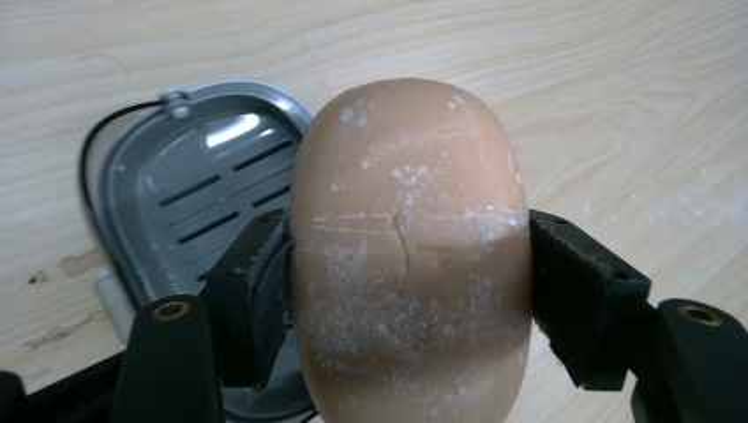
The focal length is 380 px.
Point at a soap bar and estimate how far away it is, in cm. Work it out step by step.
Pixel: (411, 272)
Edges: (293, 251), (530, 251)
Size in the image = 530 − 293 = 237 px
Physical size ≈ 5.3 cm
Distance = focal length × physical size ÷ size in the image = 380 × 5.3 ÷ 237 = 8.5 cm
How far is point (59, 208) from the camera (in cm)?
16.1
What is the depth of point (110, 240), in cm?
15.7
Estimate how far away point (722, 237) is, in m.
0.310
